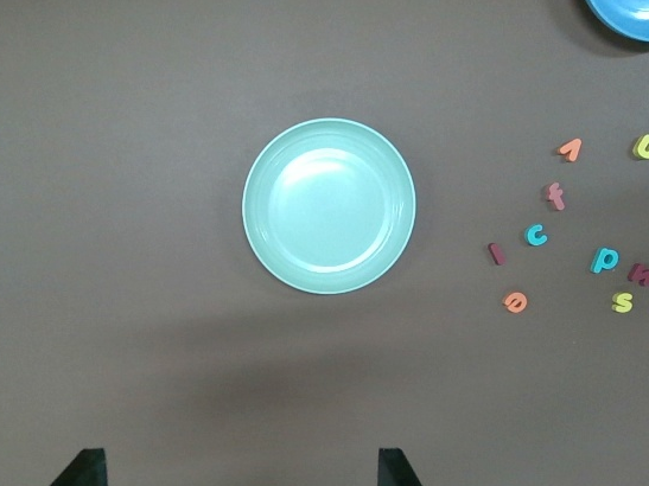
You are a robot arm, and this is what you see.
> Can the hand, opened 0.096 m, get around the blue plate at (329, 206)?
no
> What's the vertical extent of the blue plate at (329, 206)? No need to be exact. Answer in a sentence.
The blue plate at (329, 206) stands 0.02 m high.
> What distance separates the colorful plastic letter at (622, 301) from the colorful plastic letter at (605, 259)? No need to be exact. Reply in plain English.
Straight-line distance, the colorful plastic letter at (622, 301) to the colorful plastic letter at (605, 259): 0.06 m.
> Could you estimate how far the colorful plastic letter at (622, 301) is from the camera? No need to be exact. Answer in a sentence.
The photo places the colorful plastic letter at (622, 301) at a depth of 0.56 m.
